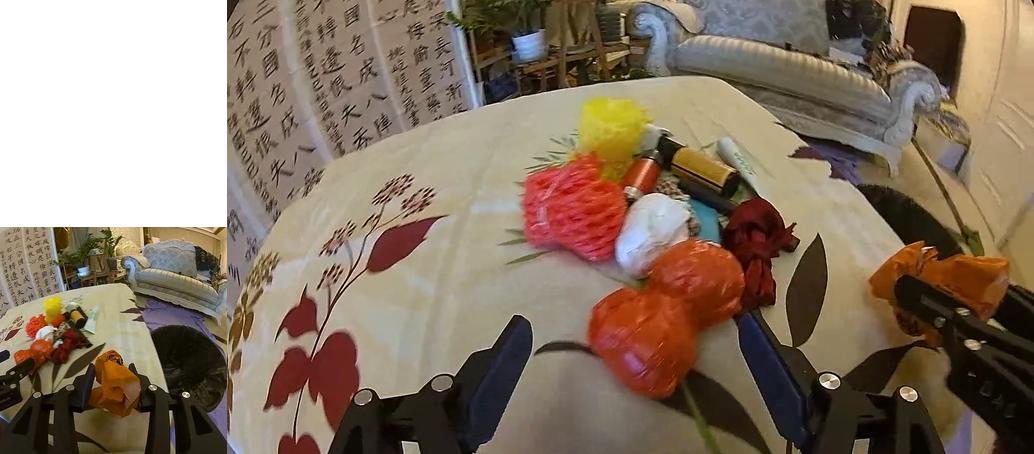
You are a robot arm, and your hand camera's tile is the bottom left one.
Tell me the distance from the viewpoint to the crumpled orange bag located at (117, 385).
77 mm, roughly.

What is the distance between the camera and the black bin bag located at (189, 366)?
Around 320 mm.

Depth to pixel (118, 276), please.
Roughly 2423 mm from the viewpoint.

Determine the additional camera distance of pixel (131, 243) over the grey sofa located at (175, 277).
Pixel (131, 243) is 1615 mm farther back.

